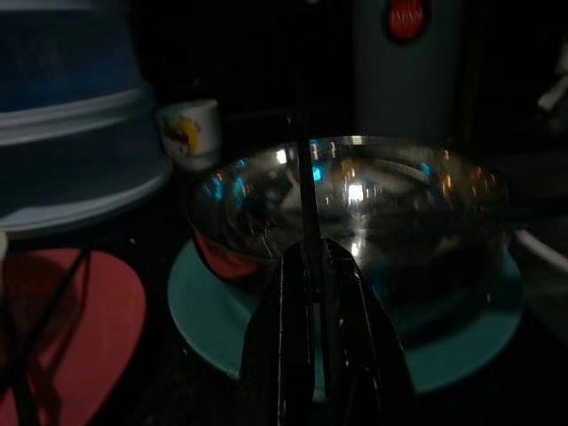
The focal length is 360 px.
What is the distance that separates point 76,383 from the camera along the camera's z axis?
0.565ft

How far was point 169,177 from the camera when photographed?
17.80 inches

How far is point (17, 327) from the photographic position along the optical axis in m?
0.218

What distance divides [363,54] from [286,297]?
0.386 metres

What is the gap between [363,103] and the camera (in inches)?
16.98

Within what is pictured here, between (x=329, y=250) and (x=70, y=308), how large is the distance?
0.202 metres

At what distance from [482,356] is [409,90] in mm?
311

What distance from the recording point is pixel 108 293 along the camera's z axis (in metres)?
0.233

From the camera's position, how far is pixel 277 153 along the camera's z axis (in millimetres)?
256

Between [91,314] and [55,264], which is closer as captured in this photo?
[91,314]

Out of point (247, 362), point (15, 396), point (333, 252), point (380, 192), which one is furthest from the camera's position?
point (380, 192)

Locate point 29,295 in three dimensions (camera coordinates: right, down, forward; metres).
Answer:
(-0.176, 0.059, 0.246)

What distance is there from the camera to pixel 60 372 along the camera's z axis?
0.594 feet

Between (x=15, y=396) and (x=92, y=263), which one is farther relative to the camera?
(x=92, y=263)

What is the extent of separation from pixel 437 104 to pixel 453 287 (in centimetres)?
32.0

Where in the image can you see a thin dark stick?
[304, 190]

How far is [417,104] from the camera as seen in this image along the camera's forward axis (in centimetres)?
40.5

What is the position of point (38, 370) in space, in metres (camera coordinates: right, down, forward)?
(-0.126, 0.082, 0.183)
